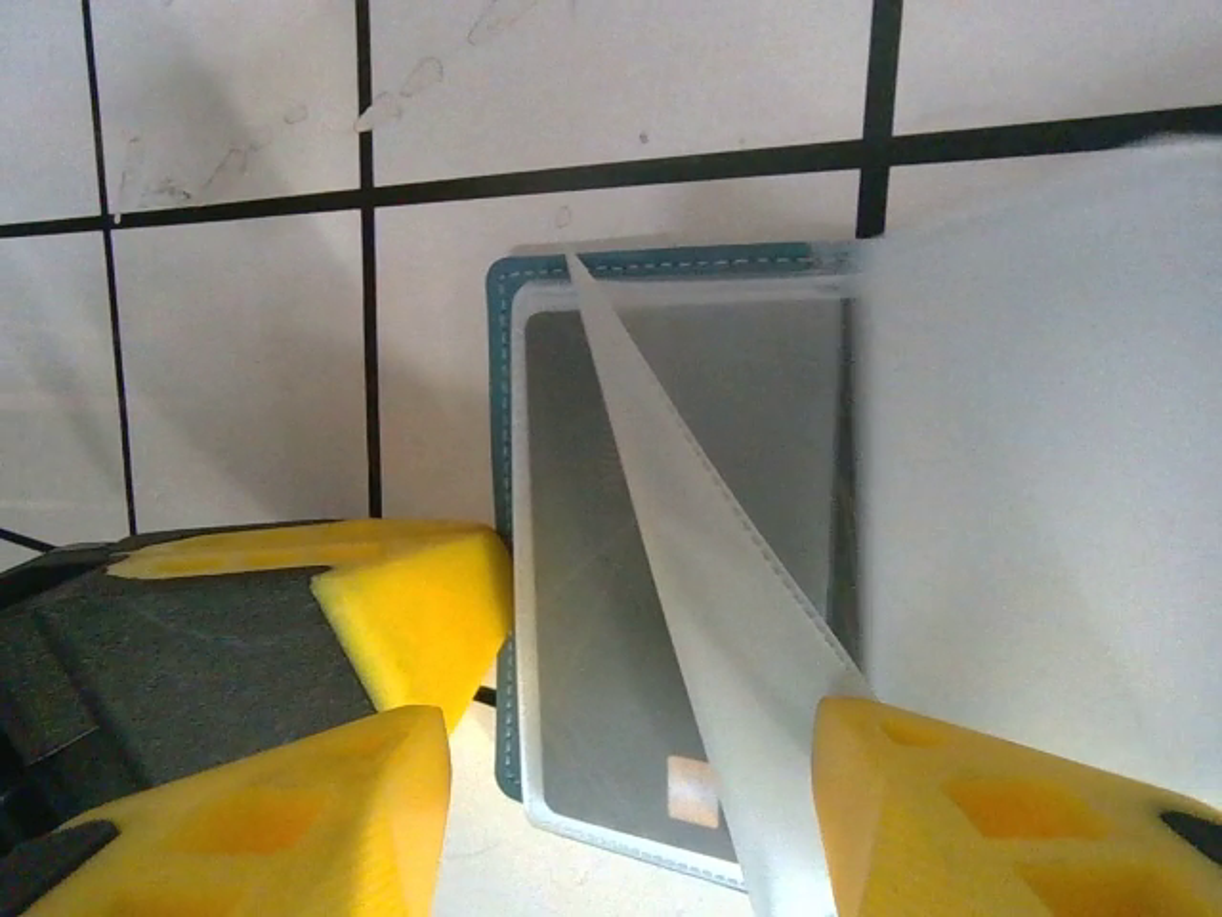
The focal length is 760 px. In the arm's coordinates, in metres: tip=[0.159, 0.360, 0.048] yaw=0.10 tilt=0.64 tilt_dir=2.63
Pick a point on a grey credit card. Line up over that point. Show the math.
Grey credit card: pixel (592, 554)
Spot straight below the gripper: (742, 651)
Offset right in the image ≈ -0.020 m
Offset up in the image ≈ 0.016 m
Image right, in the arm's axes = (cos(yaw), sin(yaw)) = (cos(0.10), sin(0.10)) = (0.995, 0.100)
Image up, in the arm's axes = (-sin(yaw), cos(yaw)) = (-0.100, 0.995)
Move = offset right × image right + offset up × image up = -0.020 × (0.995, 0.100) + 0.016 × (-0.100, 0.995) = (-0.022, 0.014) m
New position = tip + move = (0.159, 0.360) + (-0.022, 0.014) = (0.137, 0.374) m
Length of the move = √((-0.022)² + 0.014²) = 0.026 m
Lined up before moving (within 0.02 m)? 0.026 ≥ 0.02, so no
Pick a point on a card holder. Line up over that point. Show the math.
Card holder: pixel (503, 478)
Spot straight below the gripper: (742, 651)
Offset right in the image ≈ -0.046 m
Offset up in the image ≈ 0.027 m
Image right, in the arm's axes = (cos(yaw), sin(yaw)) = (cos(0.10), sin(0.10)) = (0.995, 0.100)
Image up, in the arm's axes = (-sin(yaw), cos(yaw)) = (-0.100, 0.995)
Move = offset right × image right + offset up × image up = -0.046 × (0.995, 0.100) + 0.027 × (-0.100, 0.995) = (-0.048, 0.022) m
New position = tip + move = (0.159, 0.360) + (-0.048, 0.022) = (0.111, 0.382) m
Length of the move = √((-0.048)² + 0.022²) = 0.053 m
Lined up before moving (within 0.02 m)? 0.053 ≥ 0.02, so no
